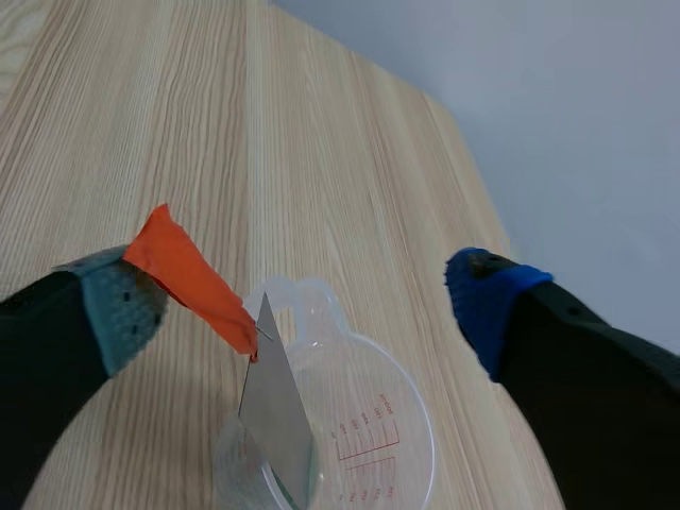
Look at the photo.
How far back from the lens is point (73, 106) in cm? 29.5 centimeters
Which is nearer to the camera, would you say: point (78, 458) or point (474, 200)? point (78, 458)
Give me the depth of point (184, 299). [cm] 9.3 centimeters
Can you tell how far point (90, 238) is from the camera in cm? 25.0 centimeters
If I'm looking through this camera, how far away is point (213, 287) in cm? 10.0 centimeters
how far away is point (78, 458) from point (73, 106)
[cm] 23.7 centimeters
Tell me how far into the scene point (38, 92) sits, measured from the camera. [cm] 28.5 centimeters
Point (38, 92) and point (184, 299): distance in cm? 28.8 centimeters
